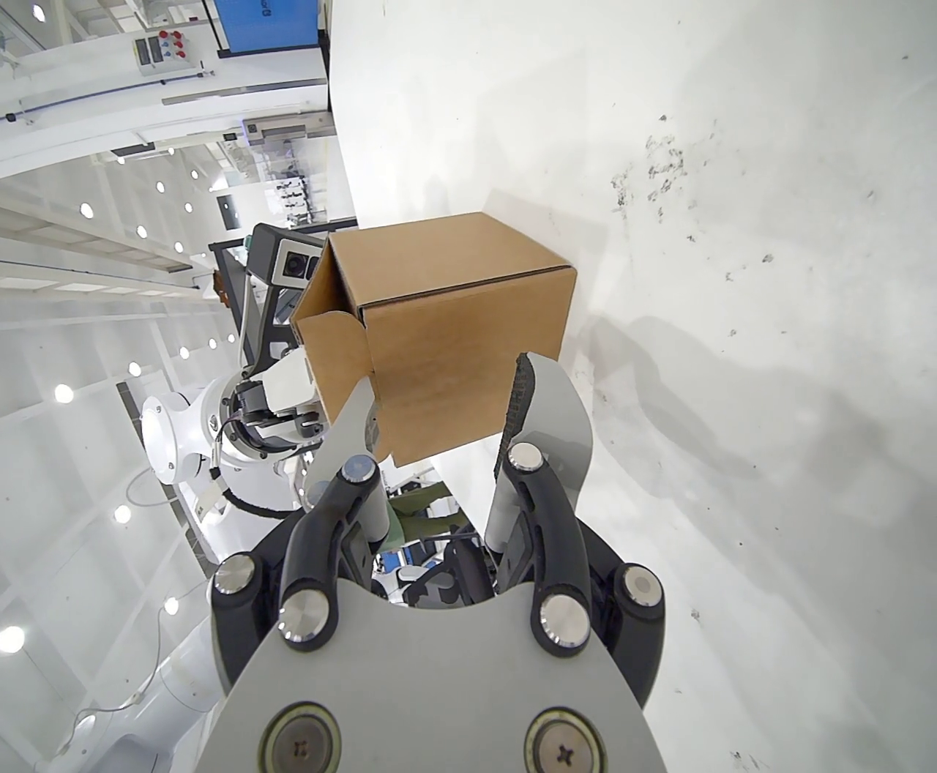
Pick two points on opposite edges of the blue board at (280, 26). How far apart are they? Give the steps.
Physical span: about 72.1 cm
Opposite edges: (222, 26), (318, 26)
Span in pixels = 318 - 222 = 96 px
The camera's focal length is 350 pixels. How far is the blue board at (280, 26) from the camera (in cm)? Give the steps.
Depth = focal length * physical span / span in pixels = 350 * 72.1 / 96 = 262.9 cm
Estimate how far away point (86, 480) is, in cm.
322.5
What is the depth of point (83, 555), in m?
3.015
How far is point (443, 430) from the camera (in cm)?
14.7
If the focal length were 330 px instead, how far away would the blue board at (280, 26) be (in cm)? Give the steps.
Depth = focal length * physical span / span in pixels = 330 * 72.1 / 96 = 247.8 cm
